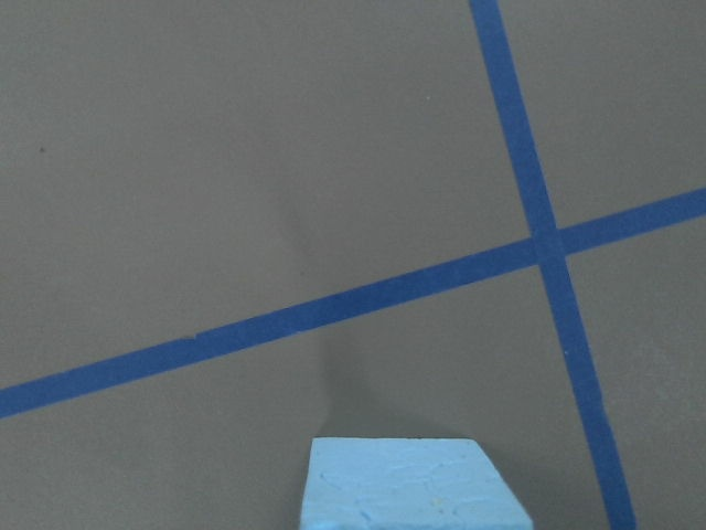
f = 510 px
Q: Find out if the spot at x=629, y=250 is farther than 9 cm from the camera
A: yes
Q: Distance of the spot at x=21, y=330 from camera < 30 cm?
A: yes
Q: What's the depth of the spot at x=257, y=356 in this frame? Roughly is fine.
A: 19 cm
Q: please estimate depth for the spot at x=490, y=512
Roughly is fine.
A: 13 cm
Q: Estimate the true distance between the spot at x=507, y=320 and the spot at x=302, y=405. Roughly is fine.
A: 8 cm
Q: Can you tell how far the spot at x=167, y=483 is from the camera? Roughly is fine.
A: 19 cm
